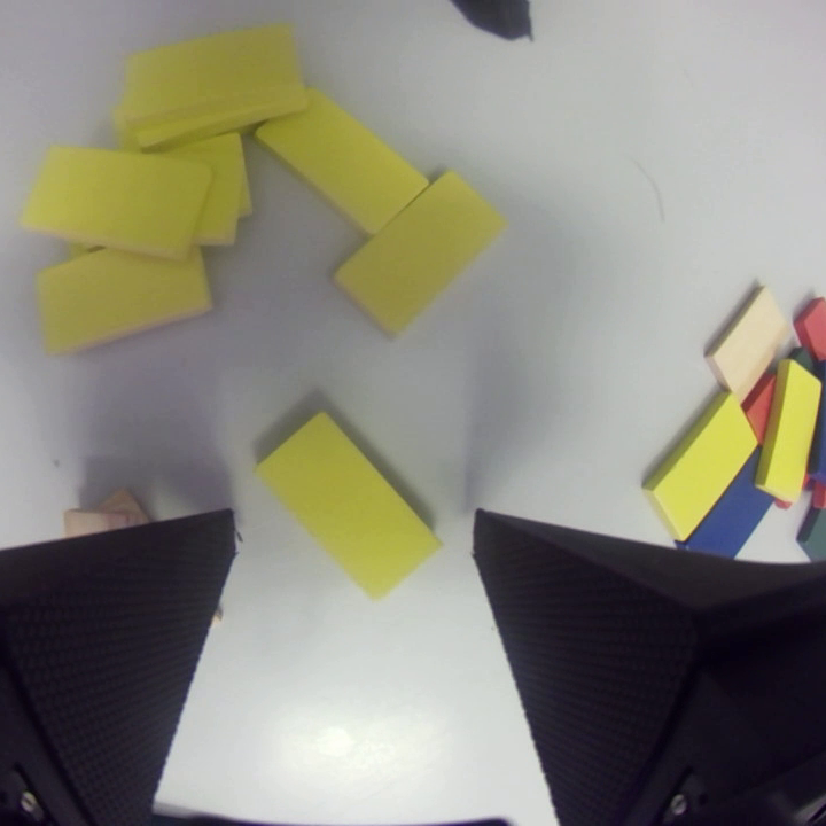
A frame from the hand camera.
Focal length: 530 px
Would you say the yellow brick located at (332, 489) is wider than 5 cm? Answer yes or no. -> No.
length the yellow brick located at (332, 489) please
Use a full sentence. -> Judging from the image, the yellow brick located at (332, 489) is about 4.2 cm long.
